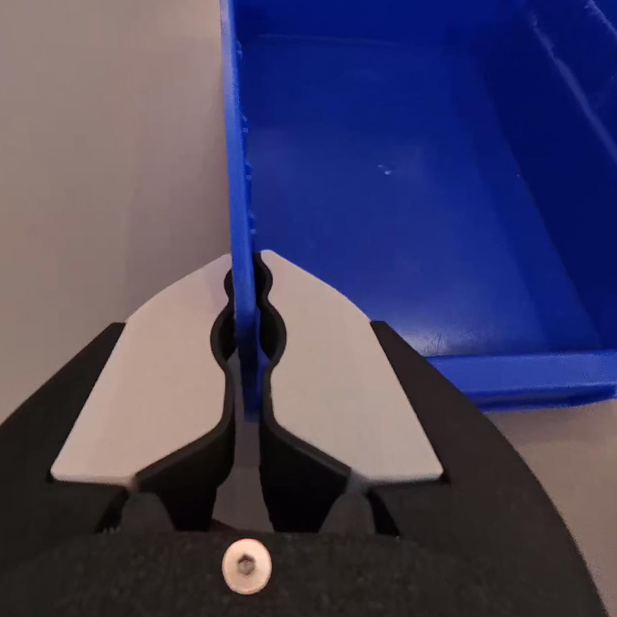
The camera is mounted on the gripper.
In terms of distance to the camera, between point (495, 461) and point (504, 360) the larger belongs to point (504, 360).
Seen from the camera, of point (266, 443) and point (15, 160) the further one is point (15, 160).
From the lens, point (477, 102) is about 29.7 cm away.
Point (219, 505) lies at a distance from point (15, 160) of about 21.8 cm.
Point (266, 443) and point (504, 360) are 11.5 cm apart.
